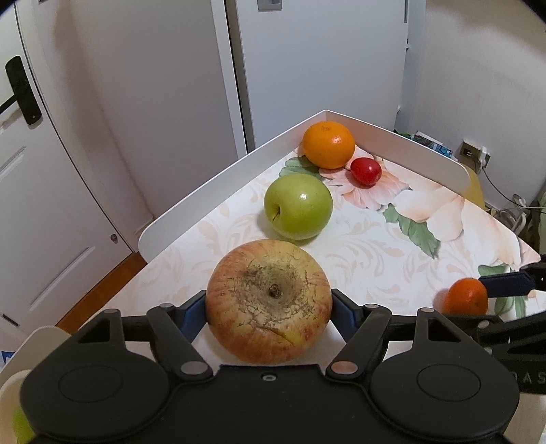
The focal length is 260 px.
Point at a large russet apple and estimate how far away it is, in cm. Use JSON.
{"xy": [269, 300], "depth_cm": 11.5}
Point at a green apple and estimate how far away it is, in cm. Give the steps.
Location: (298, 205)
Opposite edges: (271, 183), (324, 228)
Apparent size = sqrt((324 - 271)^2 + (228 - 183)^2) = 70 px
Actual size ≈ 5.3 cm
Depth = focal length * actual size / apparent size = 260 * 5.3 / 70 = 19.7 cm
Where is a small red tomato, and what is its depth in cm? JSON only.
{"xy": [366, 171], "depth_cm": 23.7}
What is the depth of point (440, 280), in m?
0.173
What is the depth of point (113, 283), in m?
1.066
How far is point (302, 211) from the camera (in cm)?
18.2
